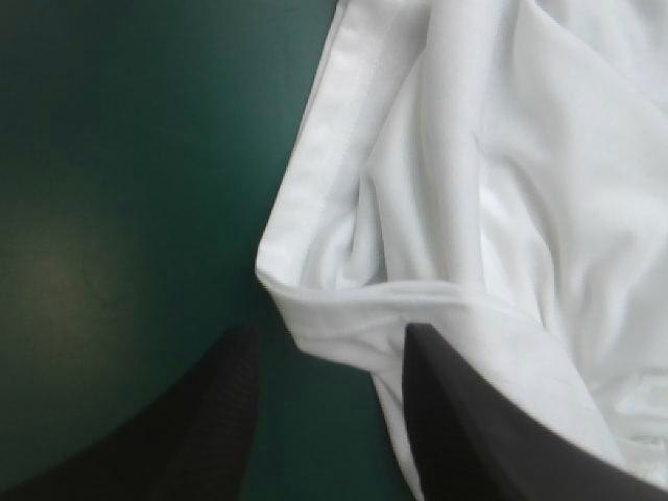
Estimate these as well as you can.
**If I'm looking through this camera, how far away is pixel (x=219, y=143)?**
22.1 cm

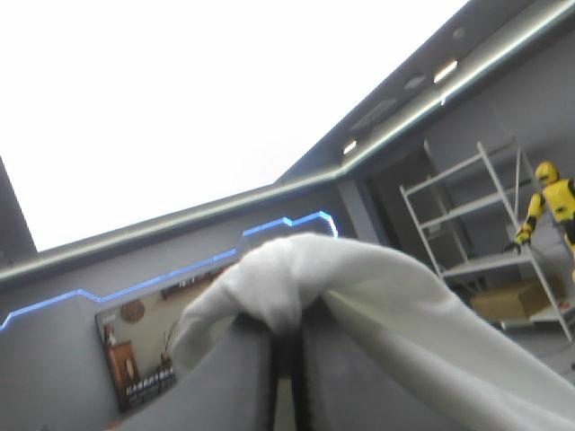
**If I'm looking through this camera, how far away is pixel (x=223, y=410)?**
6.2 cm

